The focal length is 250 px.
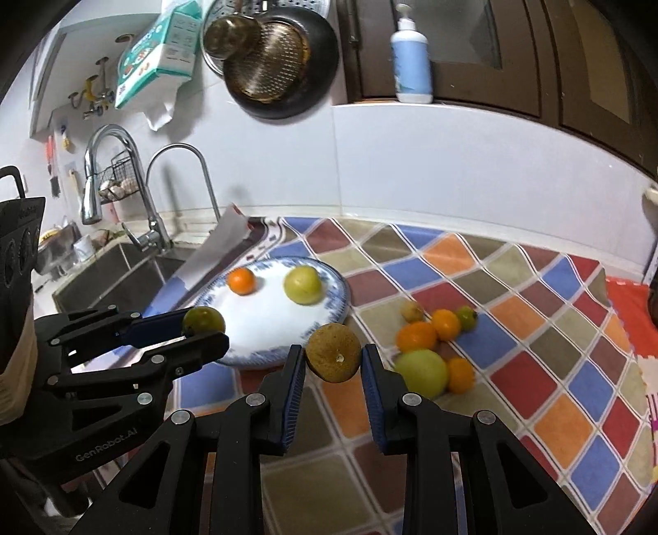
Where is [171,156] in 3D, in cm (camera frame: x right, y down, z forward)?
(-43.2, -34.2, 51.6)

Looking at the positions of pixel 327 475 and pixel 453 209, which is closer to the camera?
pixel 327 475

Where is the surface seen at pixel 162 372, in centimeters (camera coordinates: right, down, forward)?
(-8.0, 4.2, 9.4)

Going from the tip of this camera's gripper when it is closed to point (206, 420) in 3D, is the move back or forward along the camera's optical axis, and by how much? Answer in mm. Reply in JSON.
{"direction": "back", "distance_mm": 59}

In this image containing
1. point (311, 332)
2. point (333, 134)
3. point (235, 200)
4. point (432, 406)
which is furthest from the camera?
point (235, 200)

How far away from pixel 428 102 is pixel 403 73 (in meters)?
0.06

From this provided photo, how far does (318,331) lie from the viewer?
121 millimetres

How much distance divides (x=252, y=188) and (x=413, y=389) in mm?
487

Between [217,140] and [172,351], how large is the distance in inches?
20.36

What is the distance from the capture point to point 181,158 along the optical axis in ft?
1.68

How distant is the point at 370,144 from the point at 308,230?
19.8 cm

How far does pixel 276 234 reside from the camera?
508mm

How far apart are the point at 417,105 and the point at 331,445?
44.3cm

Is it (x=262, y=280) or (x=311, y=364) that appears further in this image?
(x=262, y=280)

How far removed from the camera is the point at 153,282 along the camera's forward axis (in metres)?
0.47

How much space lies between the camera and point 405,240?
40.6 centimetres

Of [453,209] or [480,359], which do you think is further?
[453,209]

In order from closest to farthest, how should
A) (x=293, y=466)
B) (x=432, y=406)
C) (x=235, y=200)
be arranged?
(x=432, y=406) < (x=293, y=466) < (x=235, y=200)

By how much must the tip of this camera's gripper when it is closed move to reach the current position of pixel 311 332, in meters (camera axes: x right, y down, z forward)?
(-0.025, 0.018, 0.151)

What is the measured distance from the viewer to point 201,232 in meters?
0.60

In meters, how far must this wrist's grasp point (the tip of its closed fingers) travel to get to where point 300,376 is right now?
0.03

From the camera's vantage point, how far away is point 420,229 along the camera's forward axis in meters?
0.40

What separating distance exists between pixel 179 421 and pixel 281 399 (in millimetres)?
37

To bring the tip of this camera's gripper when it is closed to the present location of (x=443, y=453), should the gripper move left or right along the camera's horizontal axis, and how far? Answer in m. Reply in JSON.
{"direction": "right", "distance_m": 0.029}

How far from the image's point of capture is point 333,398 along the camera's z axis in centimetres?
22.2

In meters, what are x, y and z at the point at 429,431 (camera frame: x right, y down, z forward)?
(0.029, 0.044, 0.062)

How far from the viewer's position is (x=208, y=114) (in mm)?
415
